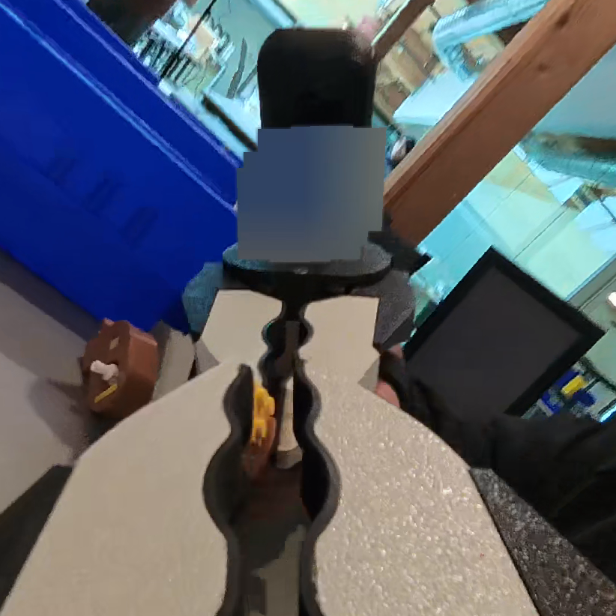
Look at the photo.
Could you check which is nearer to the camera, the point at <93, 487> or the point at <488, 125>?
Answer: the point at <93, 487>
Could you figure out which of the point at <512, 530> and the point at <21, 136> is farther away?
Answer: the point at <21, 136>
Which sits in front relative to the camera, the point at <548, 11> or the point at <481, 533>?
Answer: the point at <481, 533>
At what distance from the camera does the point at <19, 217> appear (cm)? Round it. Spell it out.
Answer: thirty-three centimetres
how far apart the point at <481, 533> and the point at <19, 217>
(in cm) Round it. Spell it out.
Answer: thirty-one centimetres
